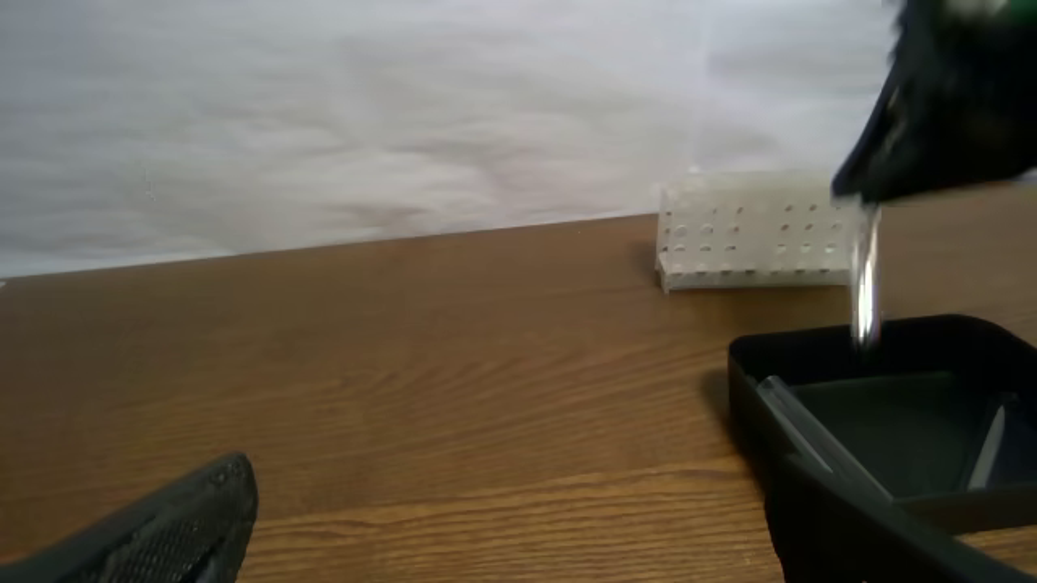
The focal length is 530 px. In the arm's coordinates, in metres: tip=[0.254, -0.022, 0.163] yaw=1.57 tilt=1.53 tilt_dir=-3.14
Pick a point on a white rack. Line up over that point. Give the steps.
White rack: pixel (754, 235)
Going straight down, the gripper lands: below the picture
Offset right in the picture: about 0.190 m
Offset up in the picture: about 0.377 m
Picture right, in the arm's axes = (cos(yaw), sin(yaw)) = (cos(1.57), sin(1.57)) = (0.001, 1.000)
Picture up, in the arm's axes = (-sin(yaw), cos(yaw)) = (-1.000, 0.001)
Move = offset right * picture right + offset up * picture up = 0.190 * (0.001, 1.000) + 0.377 * (-1.000, 0.001) = (-0.377, 0.190) m
Goal = tip + move = (0.254, -0.022) + (-0.377, 0.190) = (-0.123, 0.168) m
Length of the move = sqrt((-0.377)^2 + 0.190^2) = 0.422 m
Lined up before moving (within 0.02 m)? 0.422 >= 0.02, so no
